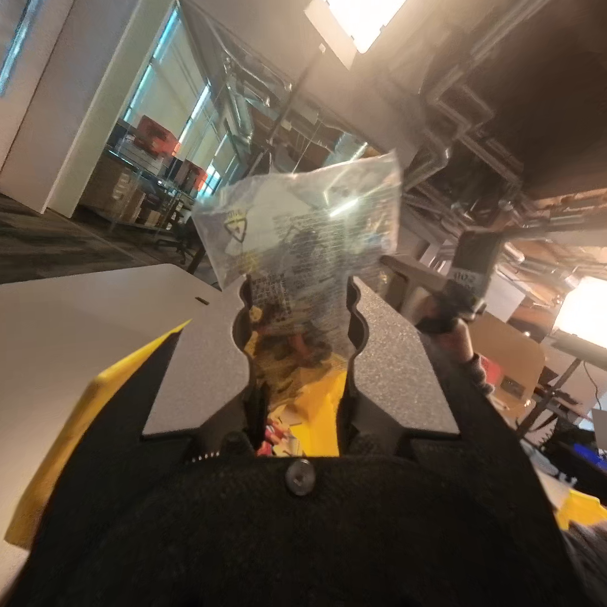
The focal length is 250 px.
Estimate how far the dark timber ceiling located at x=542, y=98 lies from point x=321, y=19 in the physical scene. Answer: 102.8 inches
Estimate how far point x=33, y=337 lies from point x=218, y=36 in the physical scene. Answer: 165.5 inches
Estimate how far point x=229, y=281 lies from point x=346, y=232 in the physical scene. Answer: 3.4 inches
